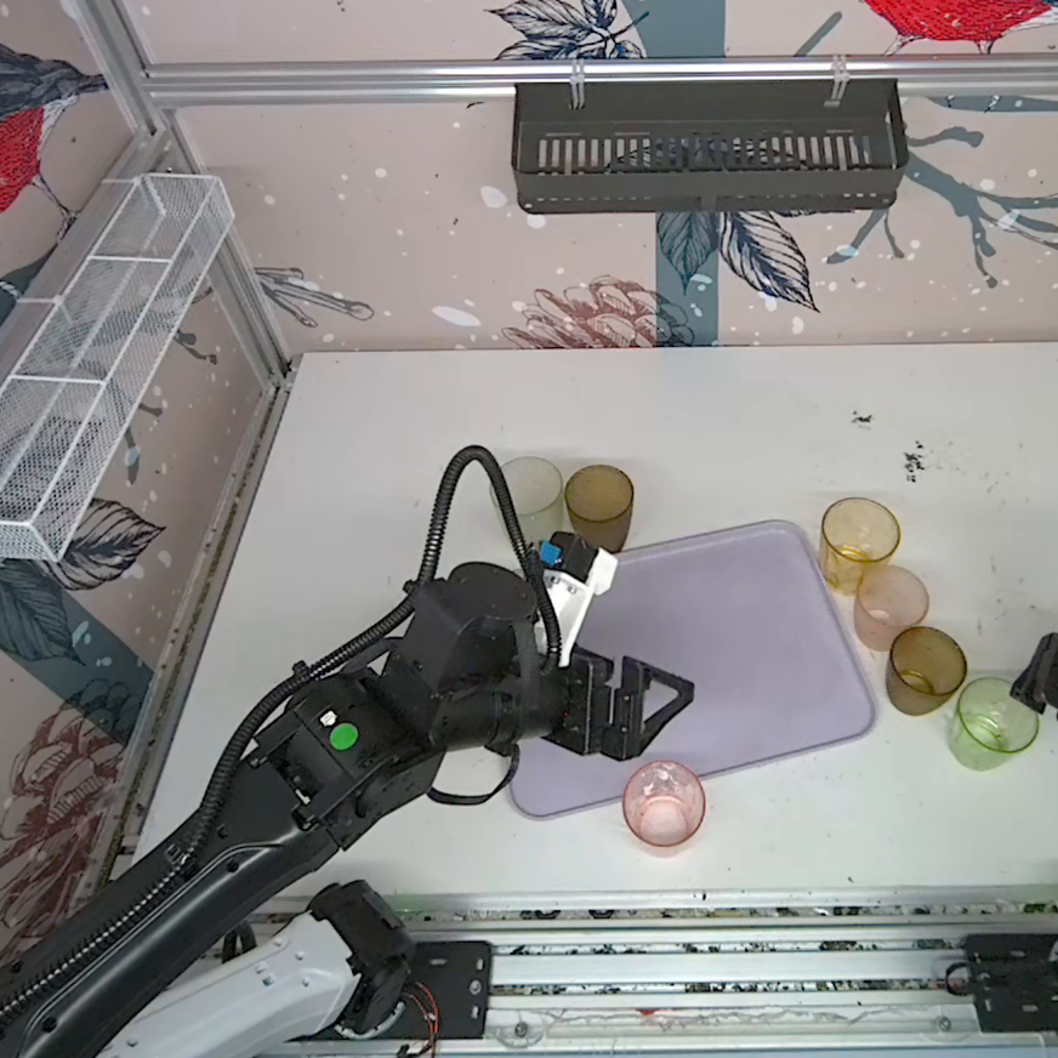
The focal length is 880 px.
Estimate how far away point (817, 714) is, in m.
0.896
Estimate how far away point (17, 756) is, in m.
0.781
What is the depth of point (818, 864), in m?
0.807
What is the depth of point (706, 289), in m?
1.189
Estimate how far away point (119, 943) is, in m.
0.426
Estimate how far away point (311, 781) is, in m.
0.494
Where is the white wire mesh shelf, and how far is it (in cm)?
(10, 484), 70.7 cm
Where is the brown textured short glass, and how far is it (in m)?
(926, 665), 0.894 m
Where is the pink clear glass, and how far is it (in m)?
(664, 807), 0.838 m
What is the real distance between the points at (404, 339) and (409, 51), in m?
0.427
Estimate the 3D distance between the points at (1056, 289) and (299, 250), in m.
1.002
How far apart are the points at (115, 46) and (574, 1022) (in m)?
1.015
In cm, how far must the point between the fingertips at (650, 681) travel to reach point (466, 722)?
18.2
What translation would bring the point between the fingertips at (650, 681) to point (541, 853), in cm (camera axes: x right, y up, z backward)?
-10.3, -20.1, -13.5
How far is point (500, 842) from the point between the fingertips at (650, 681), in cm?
27.9
